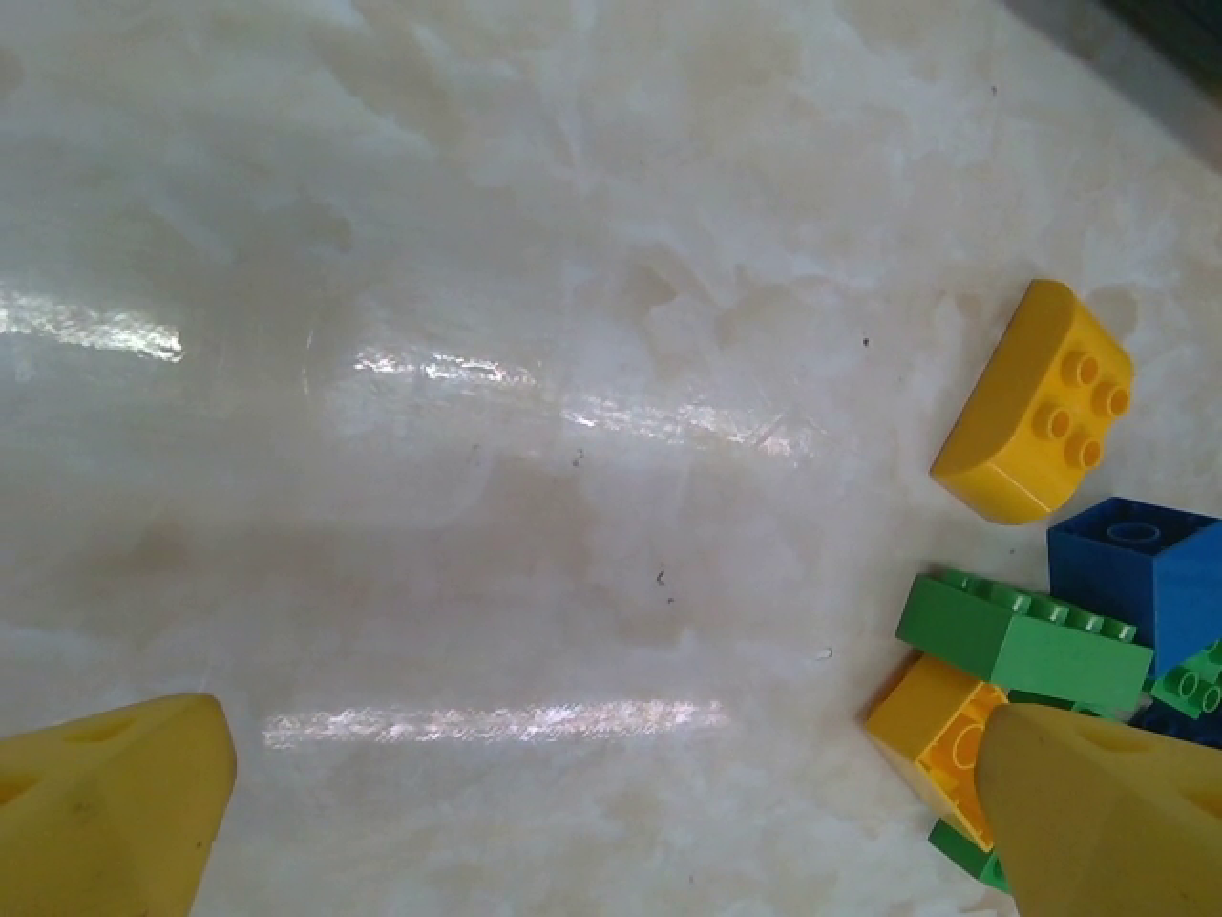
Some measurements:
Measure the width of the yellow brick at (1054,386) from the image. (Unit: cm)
Somewhere near 3.5 centimetres.
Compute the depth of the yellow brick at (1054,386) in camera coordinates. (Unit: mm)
Roughly 193 millimetres.
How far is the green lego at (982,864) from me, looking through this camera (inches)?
It's about 8.6 inches away.
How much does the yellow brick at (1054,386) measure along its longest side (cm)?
It measures roughly 5.9 centimetres.
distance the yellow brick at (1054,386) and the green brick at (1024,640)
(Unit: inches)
Somewhere around 2.6 inches.
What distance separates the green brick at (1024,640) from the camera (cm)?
18.7 centimetres from the camera.
